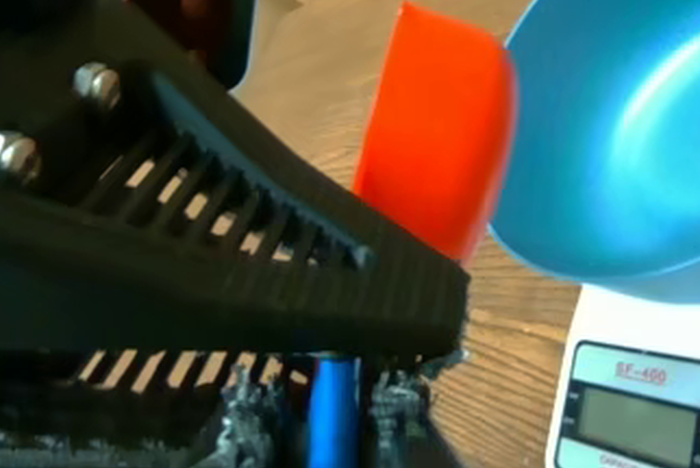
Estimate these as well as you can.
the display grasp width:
2.1 cm
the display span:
4.6 cm
